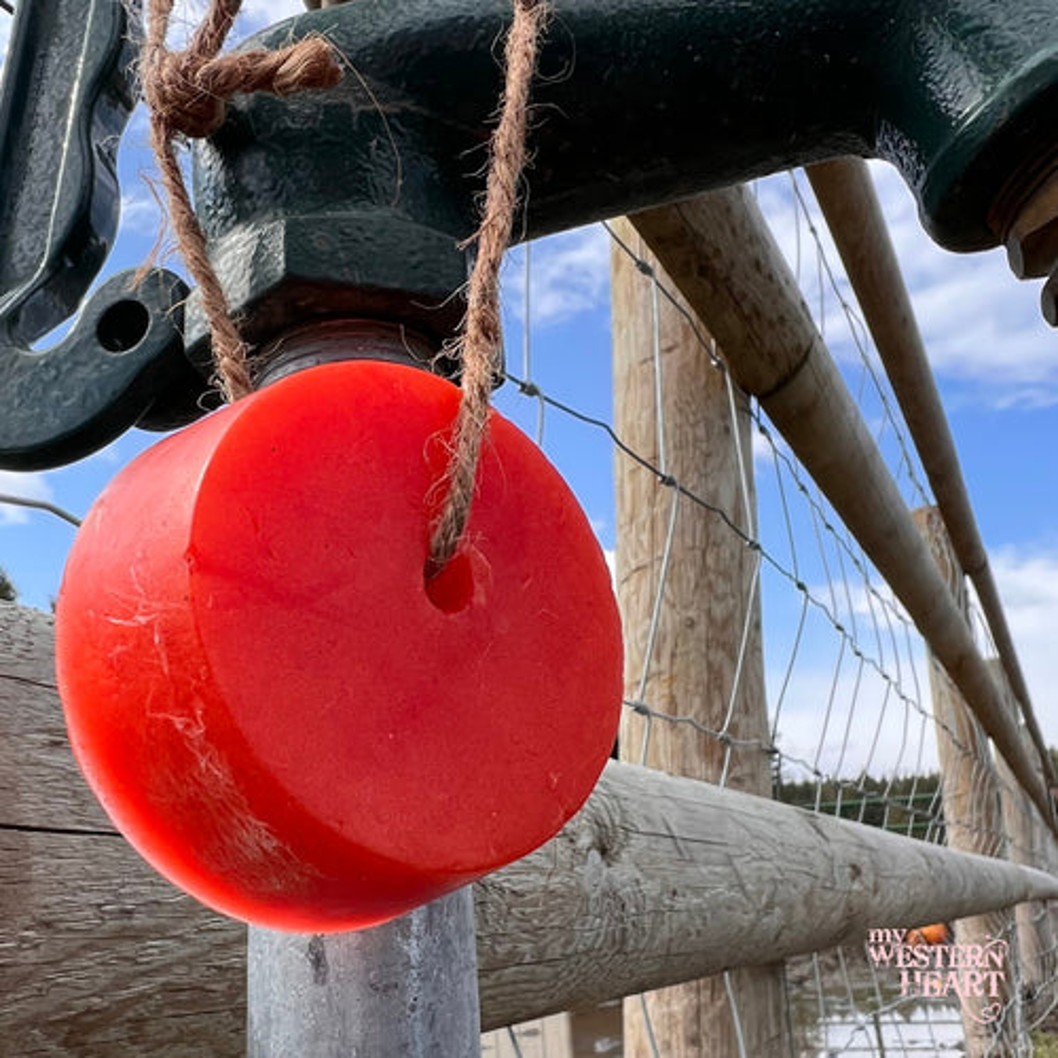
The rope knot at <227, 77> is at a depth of 25.6 cm.
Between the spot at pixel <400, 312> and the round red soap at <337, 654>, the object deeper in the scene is the spot at pixel <400, 312>.
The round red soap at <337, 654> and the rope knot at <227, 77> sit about 9.0 cm from each other.
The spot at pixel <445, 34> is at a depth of 28.1 cm.
